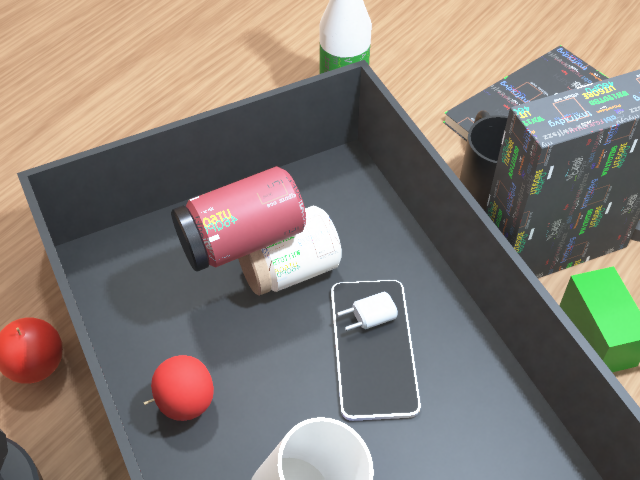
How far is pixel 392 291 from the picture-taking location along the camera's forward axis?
930 mm

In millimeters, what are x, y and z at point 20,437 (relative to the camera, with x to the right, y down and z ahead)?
(-287, 190, 837)

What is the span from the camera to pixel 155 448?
82.7 centimetres

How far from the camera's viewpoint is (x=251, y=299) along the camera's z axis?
93.3 cm

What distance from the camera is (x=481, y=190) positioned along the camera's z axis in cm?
97.6

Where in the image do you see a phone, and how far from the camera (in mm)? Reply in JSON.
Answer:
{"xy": [374, 357], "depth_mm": 880}

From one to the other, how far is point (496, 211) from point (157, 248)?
373 mm

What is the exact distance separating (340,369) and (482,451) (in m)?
0.158

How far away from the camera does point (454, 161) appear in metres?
1.062

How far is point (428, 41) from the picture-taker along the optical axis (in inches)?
47.31

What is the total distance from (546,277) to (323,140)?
12.13 inches

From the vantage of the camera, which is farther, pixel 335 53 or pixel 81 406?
pixel 335 53

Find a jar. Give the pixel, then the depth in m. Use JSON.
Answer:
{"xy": [239, 218], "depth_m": 0.828}

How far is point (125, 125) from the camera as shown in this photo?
1.099m

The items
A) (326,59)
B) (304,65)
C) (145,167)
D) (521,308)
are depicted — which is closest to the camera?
(521,308)

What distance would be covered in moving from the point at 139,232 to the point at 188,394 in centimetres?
25.3

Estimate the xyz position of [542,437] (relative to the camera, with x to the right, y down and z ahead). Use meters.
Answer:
(0.213, 0.189, 0.835)

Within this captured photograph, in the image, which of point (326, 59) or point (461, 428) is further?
point (326, 59)

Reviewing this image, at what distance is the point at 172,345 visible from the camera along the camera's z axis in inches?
35.32
